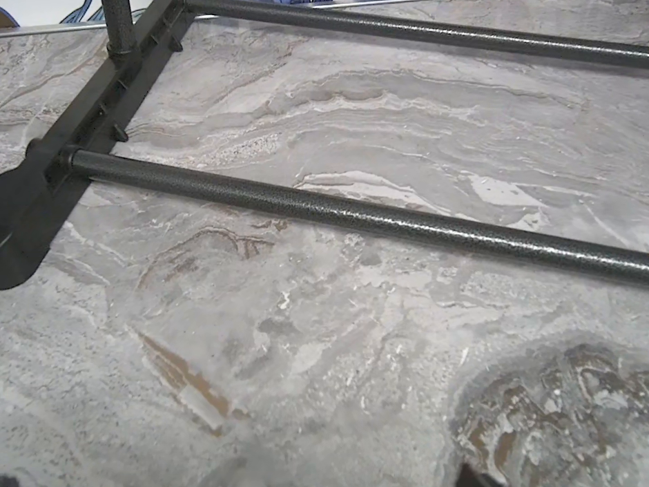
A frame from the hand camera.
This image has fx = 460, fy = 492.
So is the point at (558, 6) further from the camera than 100 centimeters, would you say? Nope.
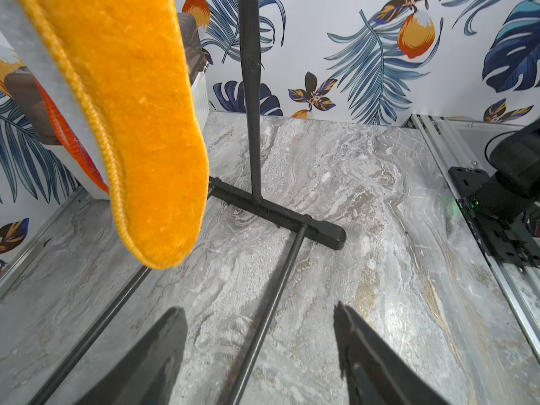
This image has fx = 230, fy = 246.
So is the point at (172, 322) further from the camera than 5 centimeters, would you say? Yep.
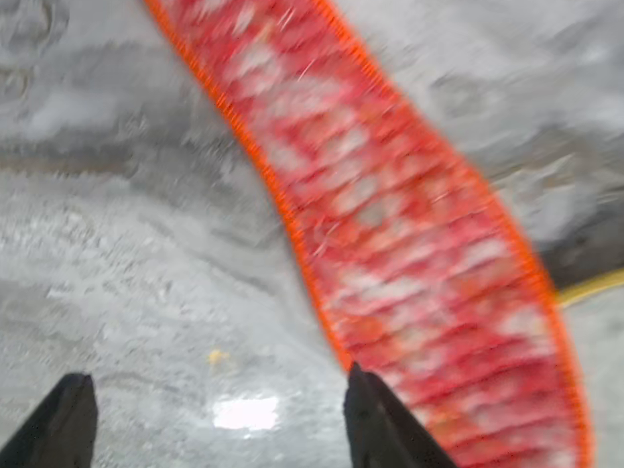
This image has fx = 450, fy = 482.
So is the point at (366, 165) further from the camera than 36 centimeters, would you say? Nope.
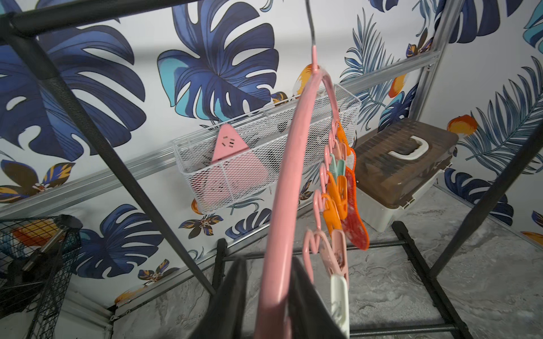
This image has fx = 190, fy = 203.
So is the point at (408, 243) further from the camera than 32 centimeters, would you say? Yep.
